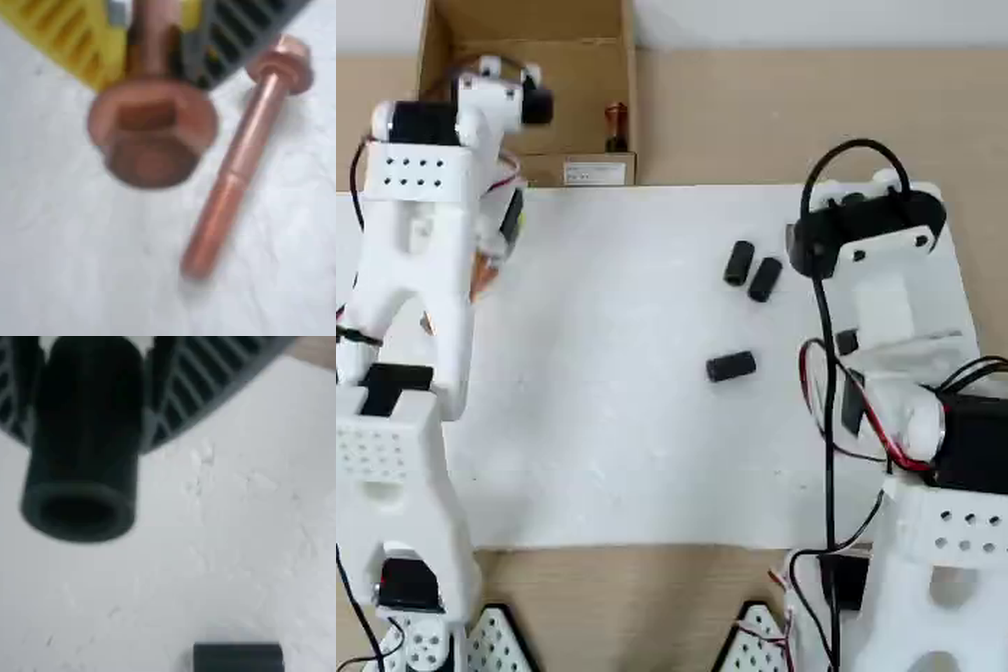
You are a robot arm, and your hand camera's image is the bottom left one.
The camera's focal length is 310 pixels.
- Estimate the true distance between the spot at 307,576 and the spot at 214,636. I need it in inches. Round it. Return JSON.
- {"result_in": 4}
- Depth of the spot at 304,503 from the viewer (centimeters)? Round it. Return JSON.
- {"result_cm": 27}
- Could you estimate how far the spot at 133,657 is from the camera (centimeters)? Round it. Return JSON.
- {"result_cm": 26}
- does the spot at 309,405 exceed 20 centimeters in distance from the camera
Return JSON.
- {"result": true}
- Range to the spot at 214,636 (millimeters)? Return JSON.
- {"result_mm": 267}
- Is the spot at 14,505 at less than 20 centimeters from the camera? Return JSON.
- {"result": false}
